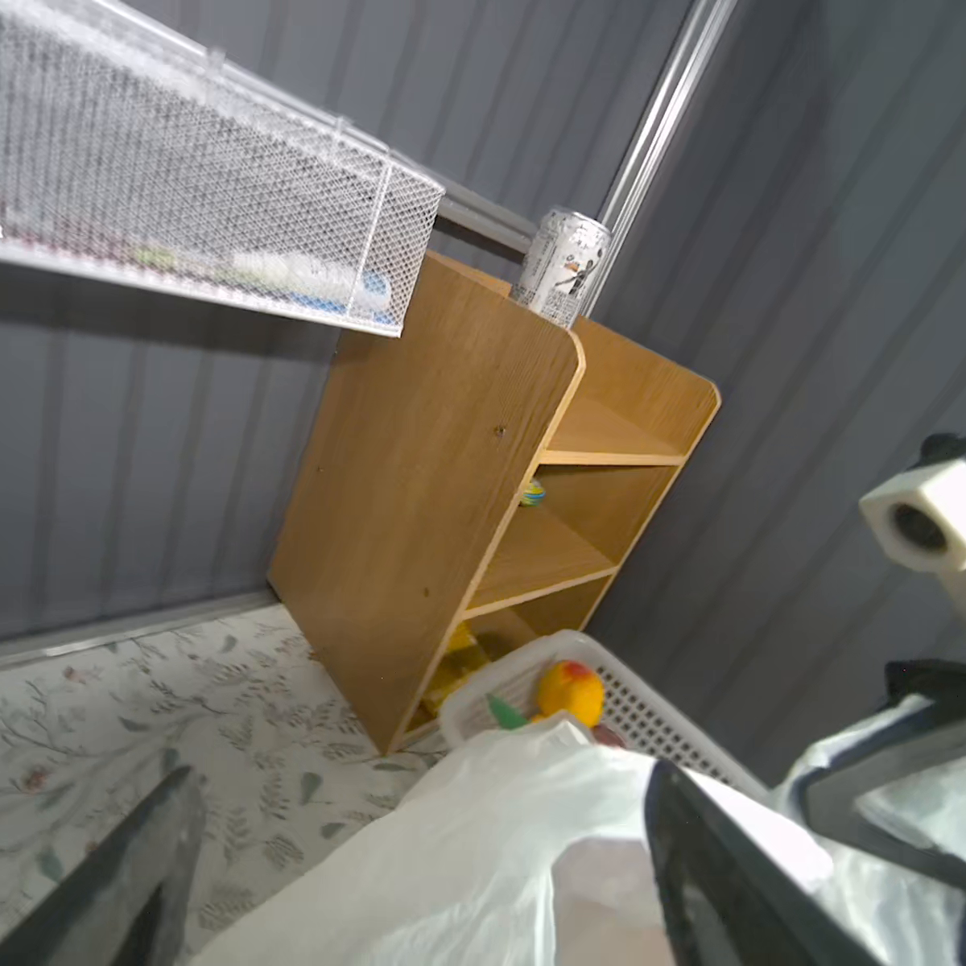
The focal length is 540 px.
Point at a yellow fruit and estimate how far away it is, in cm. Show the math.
Position in the image: (567, 686)
Opposite edges: (539, 684), (603, 700)
Apparent size = √((603 - 539)² + (700 - 684)²) = 66 px
Physical size ≈ 6.5 cm
Depth = focal length × physical size / apparent size = 540 × 6.5 / 66 = 53.2 cm
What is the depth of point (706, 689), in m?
0.665
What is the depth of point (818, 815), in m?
0.180
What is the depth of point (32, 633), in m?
0.518
